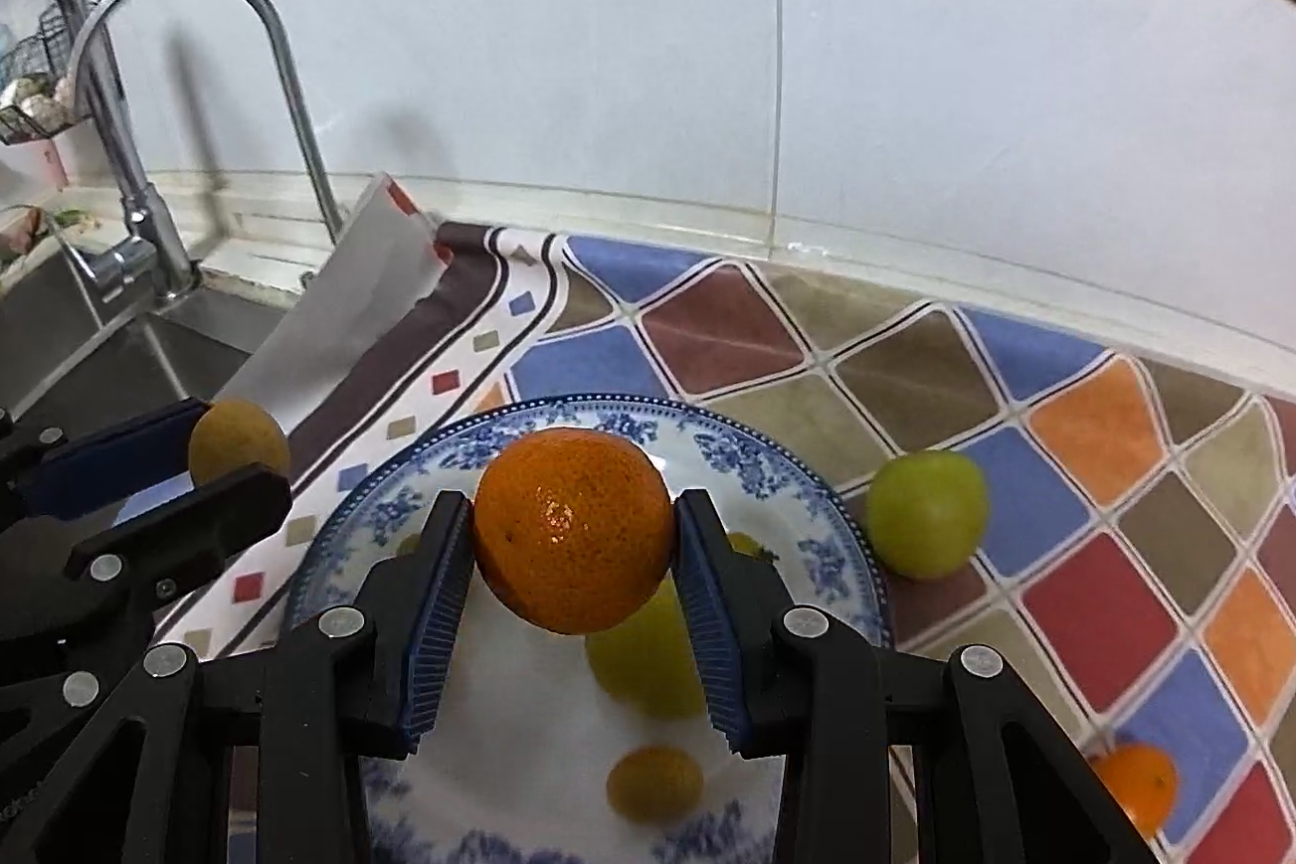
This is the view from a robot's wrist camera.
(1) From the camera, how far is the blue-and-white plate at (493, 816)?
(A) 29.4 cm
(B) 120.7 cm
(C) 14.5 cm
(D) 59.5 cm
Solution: (C)
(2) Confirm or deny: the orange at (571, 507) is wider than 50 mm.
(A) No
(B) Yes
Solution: (A)
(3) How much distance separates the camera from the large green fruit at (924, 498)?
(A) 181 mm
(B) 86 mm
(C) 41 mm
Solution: (A)
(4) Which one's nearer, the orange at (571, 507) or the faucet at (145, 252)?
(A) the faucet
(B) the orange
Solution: (B)
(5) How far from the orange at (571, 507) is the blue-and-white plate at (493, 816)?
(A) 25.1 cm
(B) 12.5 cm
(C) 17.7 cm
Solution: (B)
